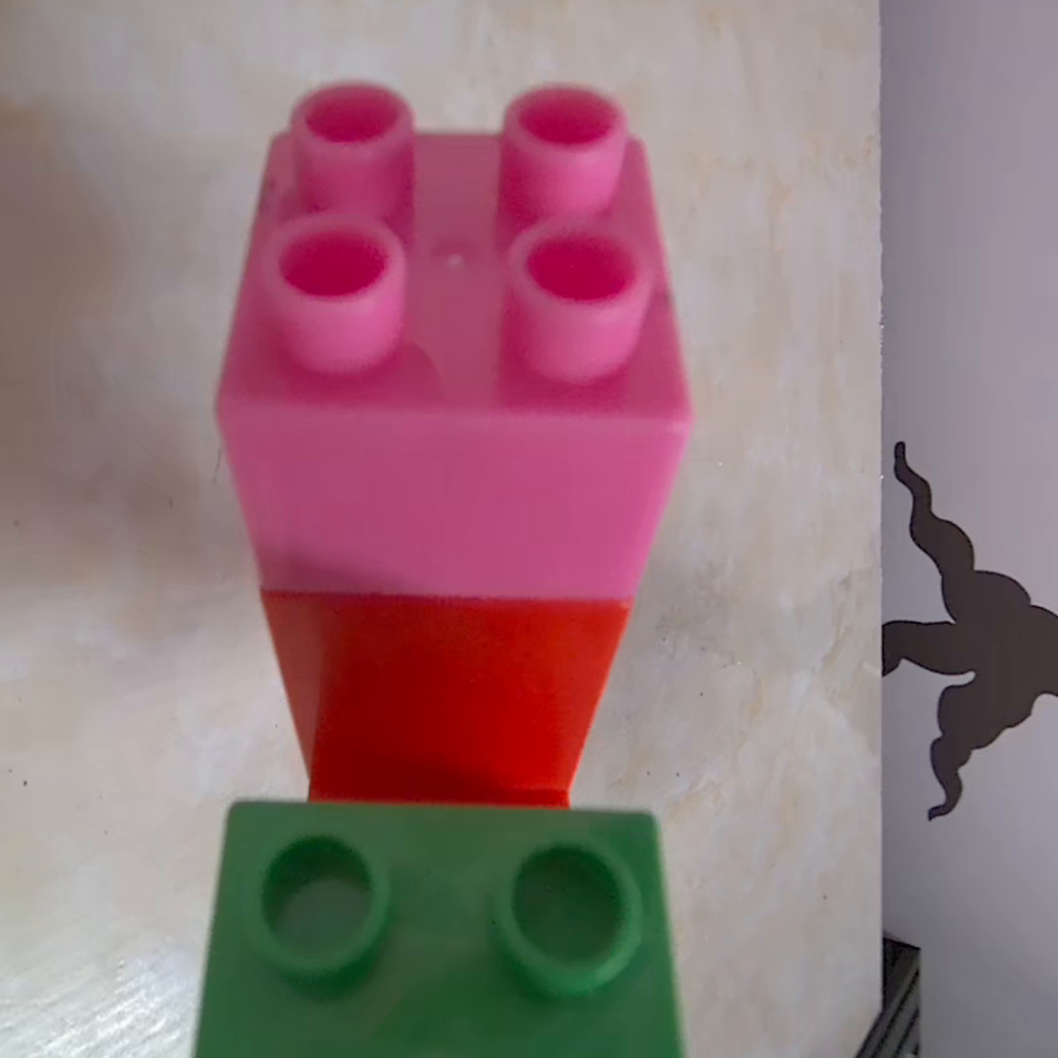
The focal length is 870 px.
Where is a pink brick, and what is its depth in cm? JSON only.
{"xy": [459, 477], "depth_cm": 6.3}
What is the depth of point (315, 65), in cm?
19.8
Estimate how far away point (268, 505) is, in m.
0.067
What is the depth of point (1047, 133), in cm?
52.2
